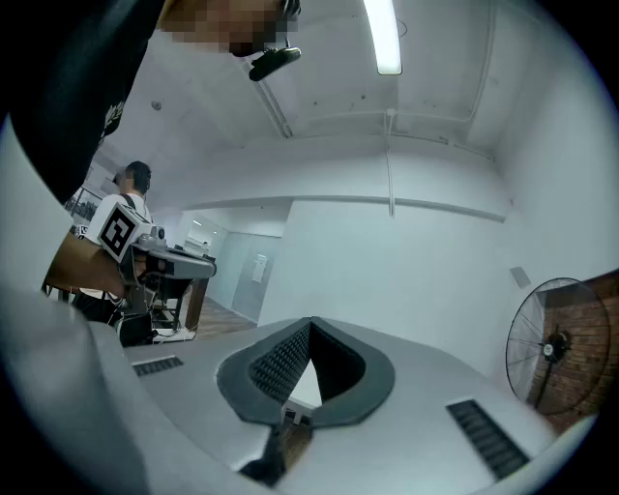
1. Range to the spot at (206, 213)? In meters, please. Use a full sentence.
From the lens, the spot at (206, 213) is about 3.76m away.
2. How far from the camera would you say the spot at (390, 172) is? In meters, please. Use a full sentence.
The spot at (390, 172) is at a depth of 1.29m.
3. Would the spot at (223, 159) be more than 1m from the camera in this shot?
yes
